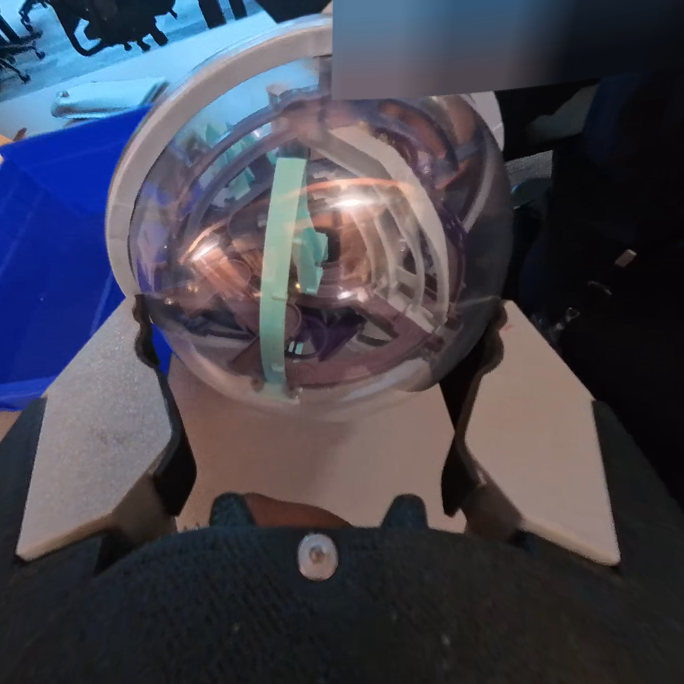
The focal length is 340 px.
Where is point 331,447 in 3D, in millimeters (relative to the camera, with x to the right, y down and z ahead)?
(-9, 78, 265)

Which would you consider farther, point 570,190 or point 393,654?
point 570,190

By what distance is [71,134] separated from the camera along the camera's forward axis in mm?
350

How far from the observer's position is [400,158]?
10.1 cm

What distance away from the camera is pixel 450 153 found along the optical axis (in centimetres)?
10.6

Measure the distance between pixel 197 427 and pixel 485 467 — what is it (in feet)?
0.884

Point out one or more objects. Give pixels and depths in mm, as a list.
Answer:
- maze ball (311,245): 99 mm
- blue bin (14,262): 354 mm

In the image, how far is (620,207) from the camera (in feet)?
0.966

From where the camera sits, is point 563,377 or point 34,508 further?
point 563,377

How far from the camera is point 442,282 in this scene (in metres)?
0.110

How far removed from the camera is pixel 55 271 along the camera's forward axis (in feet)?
1.300

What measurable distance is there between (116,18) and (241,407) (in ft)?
7.539

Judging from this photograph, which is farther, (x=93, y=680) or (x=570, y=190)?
(x=570, y=190)

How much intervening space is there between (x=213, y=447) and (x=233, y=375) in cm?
18.9

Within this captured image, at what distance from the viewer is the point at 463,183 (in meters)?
0.107

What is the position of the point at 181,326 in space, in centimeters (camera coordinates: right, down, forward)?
(-5.6, -0.6, 11.5)

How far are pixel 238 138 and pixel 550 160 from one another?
5.252ft

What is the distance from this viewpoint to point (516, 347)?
100mm
